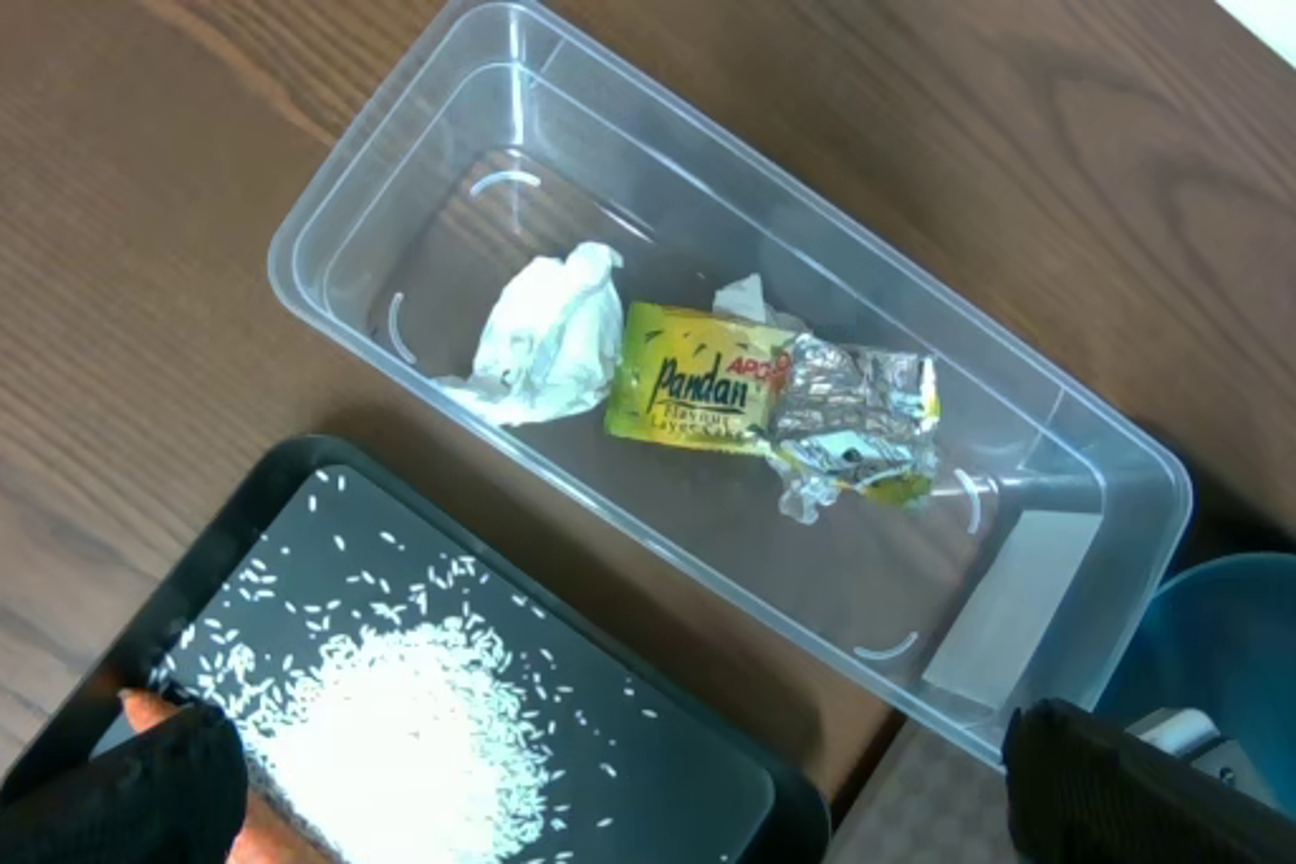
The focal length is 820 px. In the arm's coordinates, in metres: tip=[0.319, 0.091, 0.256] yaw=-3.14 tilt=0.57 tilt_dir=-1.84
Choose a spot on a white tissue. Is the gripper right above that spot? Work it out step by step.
White tissue: pixel (549, 339)
Going straight down, the gripper lands at: (514, 587)
Gap right in the picture ~ 0.009 m
Gap up in the picture ~ 0.100 m
Picture right, in the arm's axes = (cos(yaw), sin(yaw)) = (cos(-3.14), sin(-3.14)) = (-1.000, -0.002)
Picture up, in the arm's axes = (-sin(yaw), cos(yaw)) = (0.002, -1.000)
Move = gap right * picture right + gap up * picture up = 0.009 * (-1.000, -0.002) + 0.100 * (0.002, -1.000) = (-0.009, -0.100) m
Target = tip + move = (0.319, 0.091) + (-0.009, -0.100) = (0.310, -0.009) m
Length of the move = sqrt((-0.009)**2 + (-0.100)**2) = 0.100 m
Lined up (within 0.02 m)? 0.100 >= 0.02, so no
